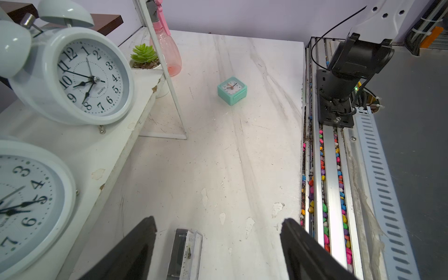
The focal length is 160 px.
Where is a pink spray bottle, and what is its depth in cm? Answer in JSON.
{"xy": [170, 50], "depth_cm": 46.7}
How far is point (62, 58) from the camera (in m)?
0.131
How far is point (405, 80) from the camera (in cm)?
43.7
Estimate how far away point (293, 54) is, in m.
0.550
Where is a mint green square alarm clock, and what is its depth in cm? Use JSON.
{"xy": [232, 89], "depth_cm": 42.1}
